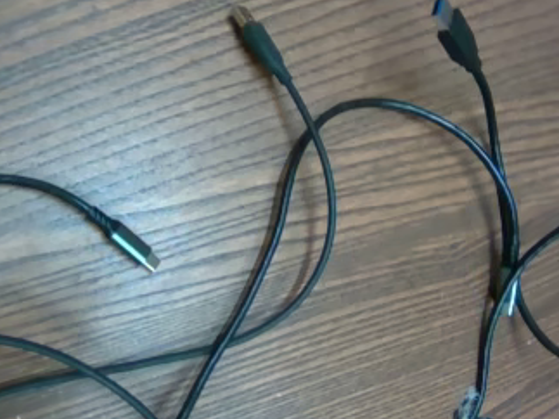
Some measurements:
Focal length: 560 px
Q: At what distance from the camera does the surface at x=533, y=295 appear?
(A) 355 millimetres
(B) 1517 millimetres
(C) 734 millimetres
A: A
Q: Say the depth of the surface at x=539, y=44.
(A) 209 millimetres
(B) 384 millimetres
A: B
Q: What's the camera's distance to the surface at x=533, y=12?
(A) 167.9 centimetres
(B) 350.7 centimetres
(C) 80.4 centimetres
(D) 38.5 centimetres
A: D
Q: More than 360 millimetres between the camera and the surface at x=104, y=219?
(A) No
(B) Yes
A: A
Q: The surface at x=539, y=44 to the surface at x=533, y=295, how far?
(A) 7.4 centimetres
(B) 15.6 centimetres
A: B
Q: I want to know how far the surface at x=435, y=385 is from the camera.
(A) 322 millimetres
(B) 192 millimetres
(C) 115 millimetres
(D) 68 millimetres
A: A
